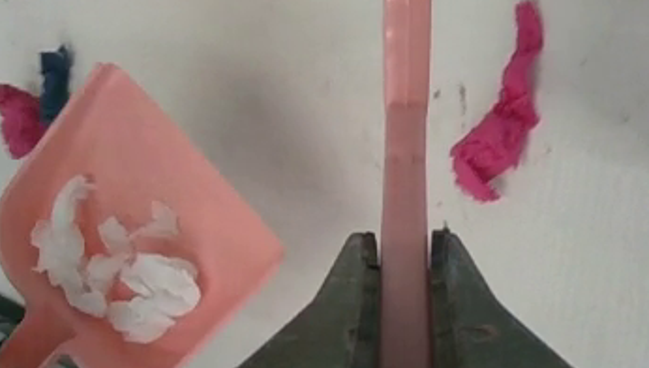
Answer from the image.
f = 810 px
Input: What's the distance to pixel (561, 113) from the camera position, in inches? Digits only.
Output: 15.6
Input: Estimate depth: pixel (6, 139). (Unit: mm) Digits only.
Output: 675
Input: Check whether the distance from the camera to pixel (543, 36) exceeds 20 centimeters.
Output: Yes
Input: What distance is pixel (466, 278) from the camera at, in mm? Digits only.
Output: 113
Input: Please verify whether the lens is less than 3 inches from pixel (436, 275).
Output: No
